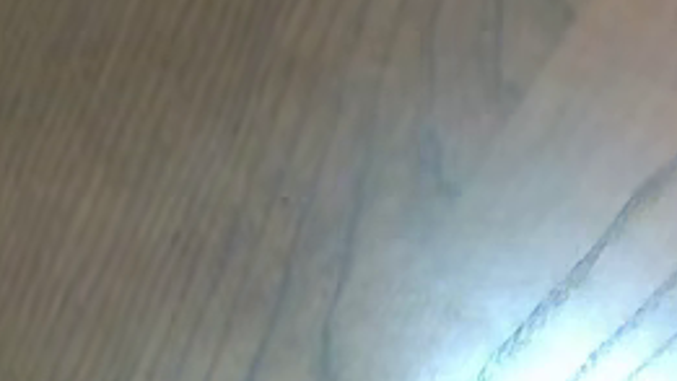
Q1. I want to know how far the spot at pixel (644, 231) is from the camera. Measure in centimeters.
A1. 28.6

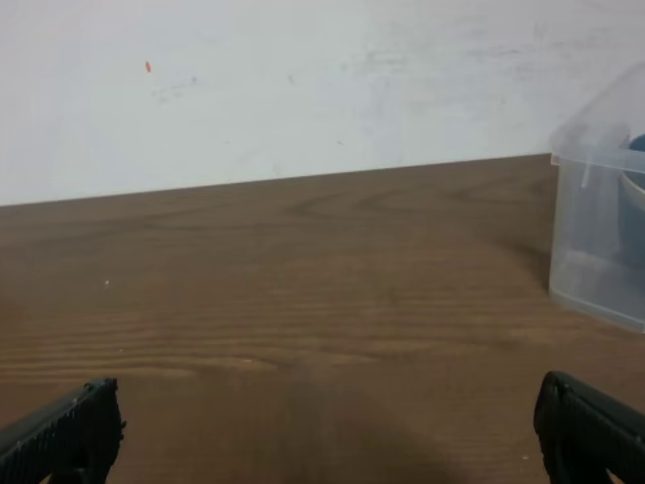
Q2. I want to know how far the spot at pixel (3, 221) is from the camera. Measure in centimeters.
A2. 59.5

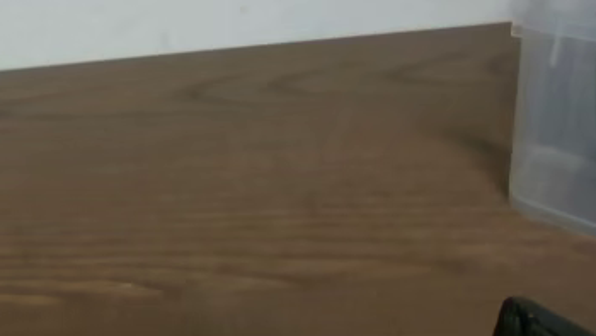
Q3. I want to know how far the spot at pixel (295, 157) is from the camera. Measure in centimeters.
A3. 43.3

